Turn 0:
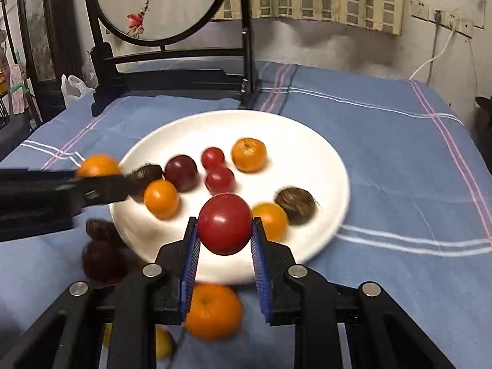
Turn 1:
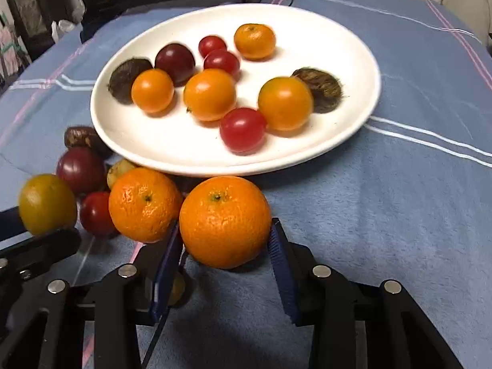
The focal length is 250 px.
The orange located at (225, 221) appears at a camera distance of 10.1 cm.
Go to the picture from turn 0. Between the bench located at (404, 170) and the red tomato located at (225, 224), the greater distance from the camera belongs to the bench.
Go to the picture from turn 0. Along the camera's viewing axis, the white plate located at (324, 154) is 27.4 cm out.
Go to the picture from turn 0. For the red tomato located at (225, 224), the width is 2.5 cm.
